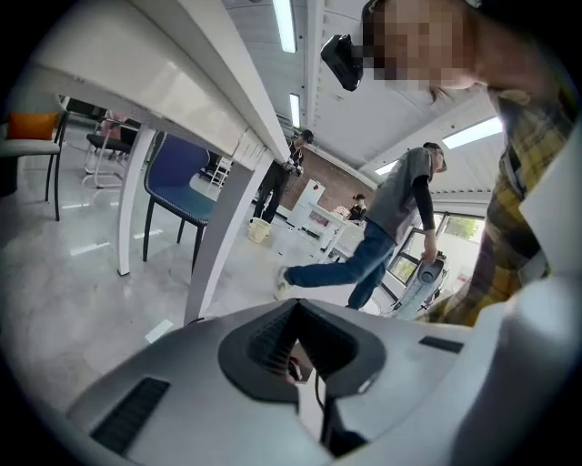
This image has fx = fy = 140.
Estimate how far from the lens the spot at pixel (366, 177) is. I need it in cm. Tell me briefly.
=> Estimated at 392 cm.
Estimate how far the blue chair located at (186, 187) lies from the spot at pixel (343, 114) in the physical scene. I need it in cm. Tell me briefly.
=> I get 312 cm.
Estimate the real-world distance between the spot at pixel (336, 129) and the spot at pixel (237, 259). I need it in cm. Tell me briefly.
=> 361 cm or so.
